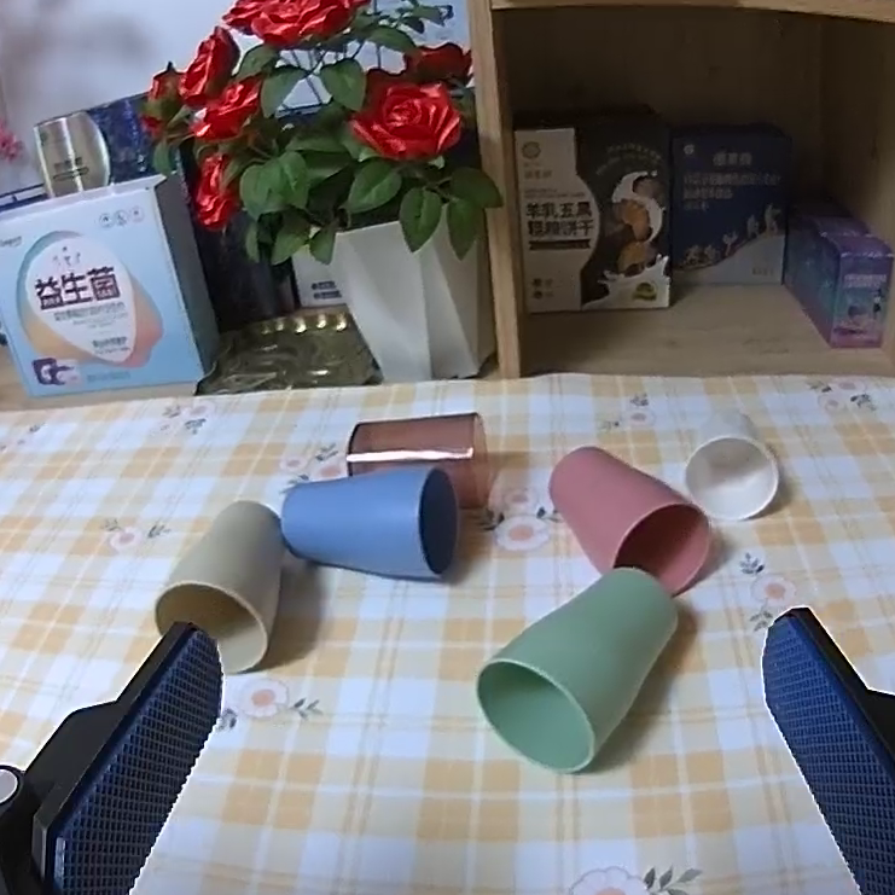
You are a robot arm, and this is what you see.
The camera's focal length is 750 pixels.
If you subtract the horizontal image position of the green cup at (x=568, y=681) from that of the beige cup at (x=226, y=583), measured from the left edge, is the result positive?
No.
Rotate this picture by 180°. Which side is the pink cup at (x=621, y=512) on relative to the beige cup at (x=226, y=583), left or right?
Left.
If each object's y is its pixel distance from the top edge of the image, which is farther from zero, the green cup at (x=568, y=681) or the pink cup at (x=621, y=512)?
The green cup.
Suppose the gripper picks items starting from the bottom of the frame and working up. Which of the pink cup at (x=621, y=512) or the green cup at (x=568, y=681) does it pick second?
The pink cup.
